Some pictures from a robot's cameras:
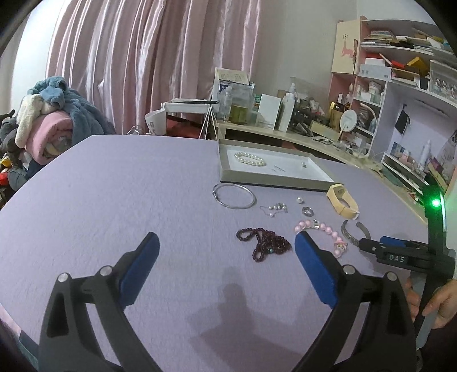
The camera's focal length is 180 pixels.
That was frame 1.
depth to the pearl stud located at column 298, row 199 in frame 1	12.0 in
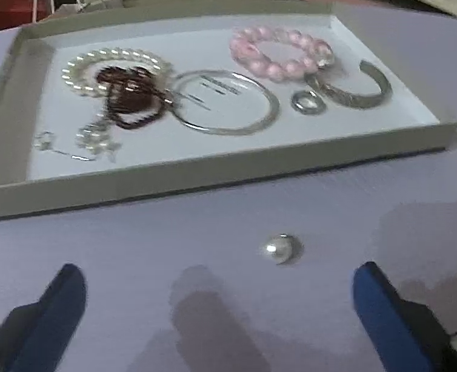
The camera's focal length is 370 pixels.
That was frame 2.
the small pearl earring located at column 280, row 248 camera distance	6.6 in
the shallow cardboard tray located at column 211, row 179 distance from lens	7.4 in
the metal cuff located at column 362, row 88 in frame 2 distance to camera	10.8 in
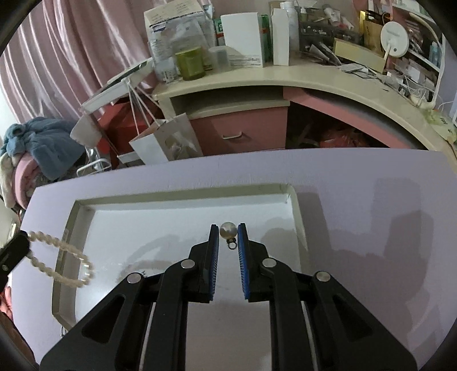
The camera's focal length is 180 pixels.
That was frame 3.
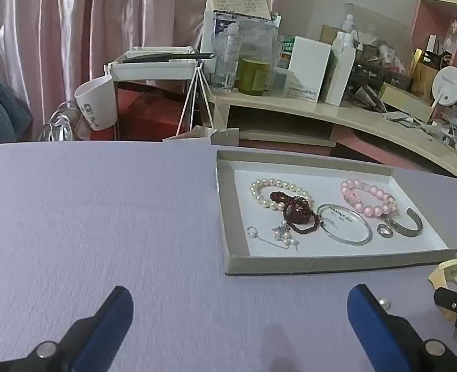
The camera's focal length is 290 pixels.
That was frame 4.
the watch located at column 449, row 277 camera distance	9.8 in
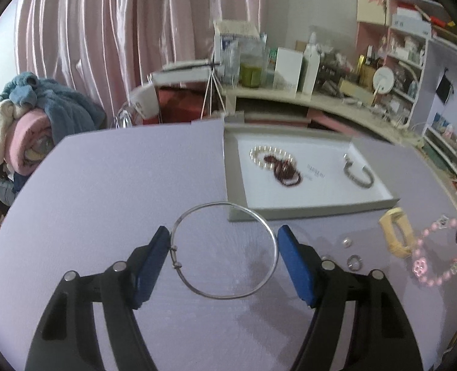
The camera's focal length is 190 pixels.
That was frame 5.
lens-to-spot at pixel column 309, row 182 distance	10.7 in
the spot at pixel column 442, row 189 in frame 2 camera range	8.2 in
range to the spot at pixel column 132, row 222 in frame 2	7.0 in
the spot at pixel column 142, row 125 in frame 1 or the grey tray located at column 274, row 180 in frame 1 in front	the grey tray located at column 274, row 180 in frame 1
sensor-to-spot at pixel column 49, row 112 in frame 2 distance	9.0 in
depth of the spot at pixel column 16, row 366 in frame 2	2.5 in
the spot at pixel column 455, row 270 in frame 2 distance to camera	6.7 in
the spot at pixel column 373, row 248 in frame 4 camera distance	11.8 in
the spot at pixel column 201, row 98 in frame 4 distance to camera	27.4 in
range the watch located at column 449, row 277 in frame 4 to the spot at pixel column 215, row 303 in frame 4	10.6 in
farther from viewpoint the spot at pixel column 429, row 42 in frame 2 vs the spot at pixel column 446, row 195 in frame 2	the spot at pixel column 429, row 42 in frame 2
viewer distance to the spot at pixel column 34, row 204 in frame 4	11.6 in
